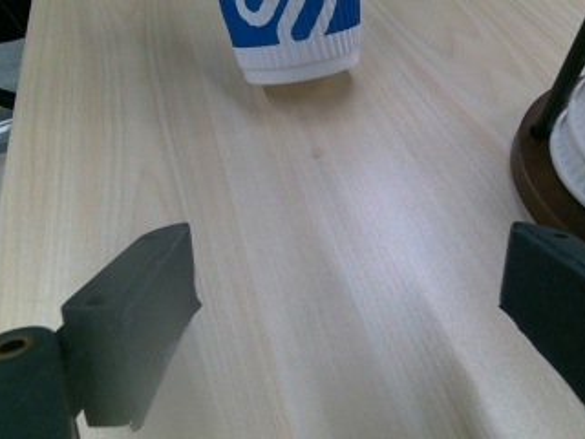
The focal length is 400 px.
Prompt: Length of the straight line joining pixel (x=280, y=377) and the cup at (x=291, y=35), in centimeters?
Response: That's roughly 13 centimeters.

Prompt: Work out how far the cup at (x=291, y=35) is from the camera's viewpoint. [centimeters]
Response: 17 centimeters, roughly.

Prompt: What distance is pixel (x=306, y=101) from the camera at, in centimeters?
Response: Its depth is about 20 centimeters.

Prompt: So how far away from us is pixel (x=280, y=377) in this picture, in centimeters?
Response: It's roughly 13 centimeters from the lens.

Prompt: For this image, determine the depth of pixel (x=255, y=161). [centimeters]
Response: 18 centimeters or so.

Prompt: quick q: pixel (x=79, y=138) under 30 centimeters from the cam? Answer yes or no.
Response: yes

